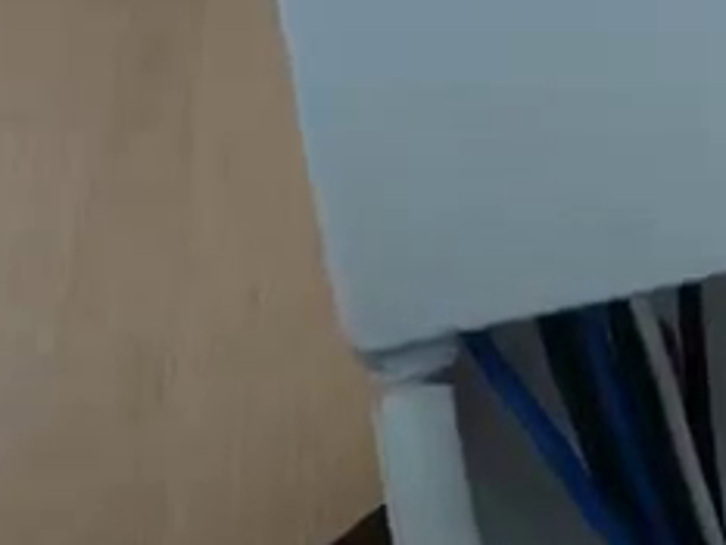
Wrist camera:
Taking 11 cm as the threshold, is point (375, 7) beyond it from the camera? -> Nope
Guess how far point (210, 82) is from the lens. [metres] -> 0.120 m
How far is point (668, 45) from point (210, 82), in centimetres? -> 6.3 cm
